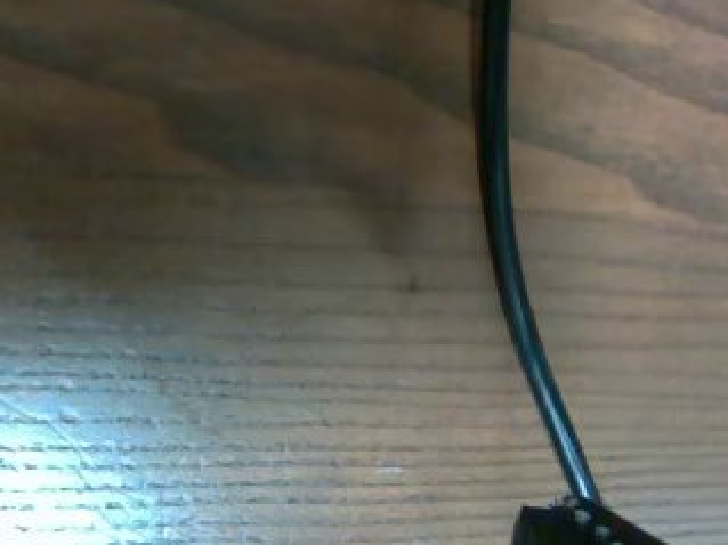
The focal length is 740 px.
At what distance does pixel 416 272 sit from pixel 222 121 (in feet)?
0.149

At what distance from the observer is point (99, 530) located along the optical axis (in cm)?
12.3

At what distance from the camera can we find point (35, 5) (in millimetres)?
104

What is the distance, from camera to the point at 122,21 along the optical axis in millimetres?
109

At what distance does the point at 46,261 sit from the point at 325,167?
0.049 m

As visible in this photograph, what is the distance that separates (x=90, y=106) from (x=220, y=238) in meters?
0.030

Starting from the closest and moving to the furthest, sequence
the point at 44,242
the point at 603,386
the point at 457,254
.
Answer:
1. the point at 44,242
2. the point at 457,254
3. the point at 603,386

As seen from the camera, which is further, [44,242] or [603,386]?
[603,386]

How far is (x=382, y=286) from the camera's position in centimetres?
13.7

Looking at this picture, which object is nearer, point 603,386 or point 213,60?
point 213,60

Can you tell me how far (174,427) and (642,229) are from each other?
0.100m

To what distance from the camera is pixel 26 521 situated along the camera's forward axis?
0.117m

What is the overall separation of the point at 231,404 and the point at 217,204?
0.036 metres

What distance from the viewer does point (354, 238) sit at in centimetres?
13.3

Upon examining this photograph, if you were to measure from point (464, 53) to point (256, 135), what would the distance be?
0.133ft

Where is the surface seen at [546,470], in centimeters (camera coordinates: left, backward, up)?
(-3.6, -16.2, -4.1)

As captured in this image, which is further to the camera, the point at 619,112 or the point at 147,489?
the point at 619,112

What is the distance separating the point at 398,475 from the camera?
0.147 meters

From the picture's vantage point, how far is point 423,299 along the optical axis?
0.464 feet

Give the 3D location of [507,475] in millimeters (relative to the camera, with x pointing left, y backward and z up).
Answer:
(-28, -158, -41)

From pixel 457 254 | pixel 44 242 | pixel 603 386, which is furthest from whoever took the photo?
pixel 603 386

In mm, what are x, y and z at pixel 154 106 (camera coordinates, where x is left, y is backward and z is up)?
(33, -114, 26)

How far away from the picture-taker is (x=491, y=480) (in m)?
0.157
